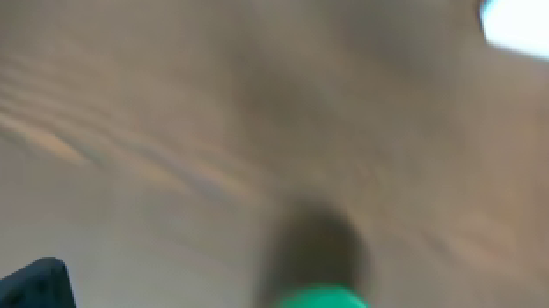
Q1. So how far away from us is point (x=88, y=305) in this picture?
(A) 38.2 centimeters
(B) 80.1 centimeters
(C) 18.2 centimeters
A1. A

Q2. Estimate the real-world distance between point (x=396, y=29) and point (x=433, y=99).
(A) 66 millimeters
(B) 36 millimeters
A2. A

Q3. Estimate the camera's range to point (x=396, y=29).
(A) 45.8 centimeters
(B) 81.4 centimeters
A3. A

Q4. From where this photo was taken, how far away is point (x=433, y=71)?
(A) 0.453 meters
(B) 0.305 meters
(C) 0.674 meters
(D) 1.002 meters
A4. A

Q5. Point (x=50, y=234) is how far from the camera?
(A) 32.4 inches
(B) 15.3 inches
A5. B

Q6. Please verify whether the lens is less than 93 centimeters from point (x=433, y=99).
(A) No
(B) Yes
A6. B

